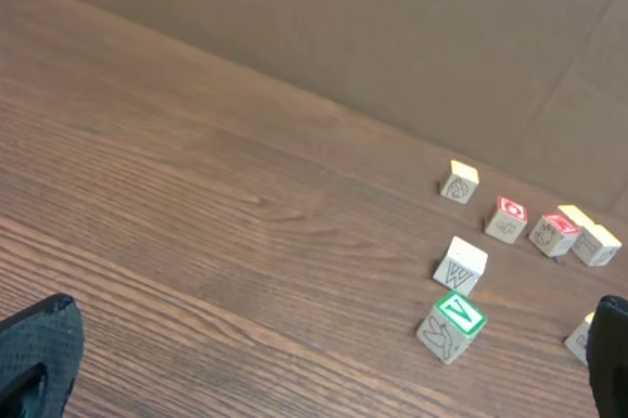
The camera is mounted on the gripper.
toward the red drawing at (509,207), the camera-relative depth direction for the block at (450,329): farther
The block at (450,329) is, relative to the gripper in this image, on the right.
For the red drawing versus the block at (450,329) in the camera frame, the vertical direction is up.
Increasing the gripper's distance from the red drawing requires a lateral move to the left.
